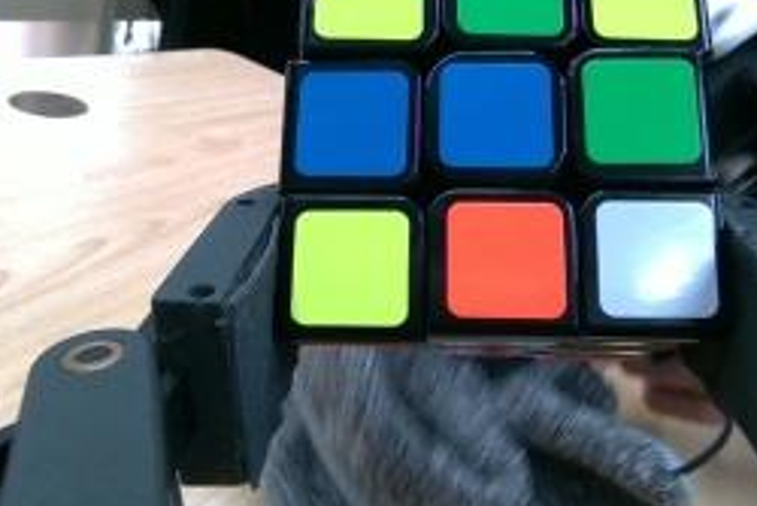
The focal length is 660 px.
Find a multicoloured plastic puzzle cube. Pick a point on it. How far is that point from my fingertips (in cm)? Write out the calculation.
Where the fingertips would meet: pixel (476, 264), depth ≈ 11.4 cm
Multicoloured plastic puzzle cube: pixel (507, 137), depth ≈ 9.5 cm
Ahead = object depth − fingertip depth = 9.5 − 11.4 = -1.9 cm
Right of the fingertips ≈ 0.3 cm
Down from the fingertips ≈ -1.9 cm
Straight-line distance = √(ahead² + right² + down²) = √((-1.9)² + 0.3² + (-1.9)²) = 2.7 cm
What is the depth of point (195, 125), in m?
0.486
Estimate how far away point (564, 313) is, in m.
0.088
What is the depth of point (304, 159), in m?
0.096
